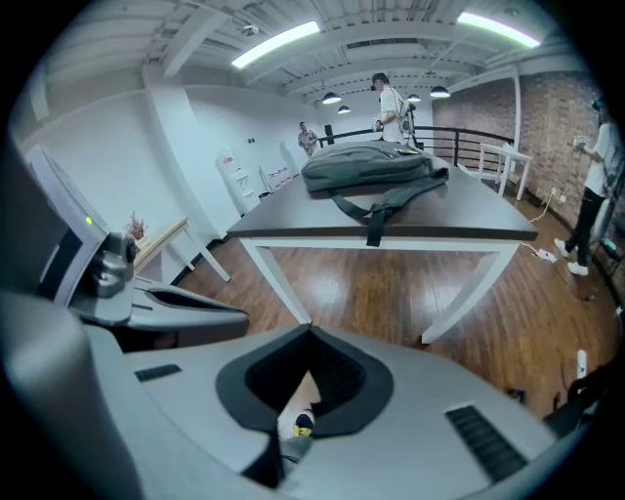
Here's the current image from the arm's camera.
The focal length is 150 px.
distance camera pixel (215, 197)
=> 2.00 m
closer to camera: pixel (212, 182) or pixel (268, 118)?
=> Pixel (212, 182)
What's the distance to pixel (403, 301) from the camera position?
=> 0.76 m
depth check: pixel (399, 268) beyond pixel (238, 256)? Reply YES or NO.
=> NO
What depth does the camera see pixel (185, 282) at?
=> 1.33 m
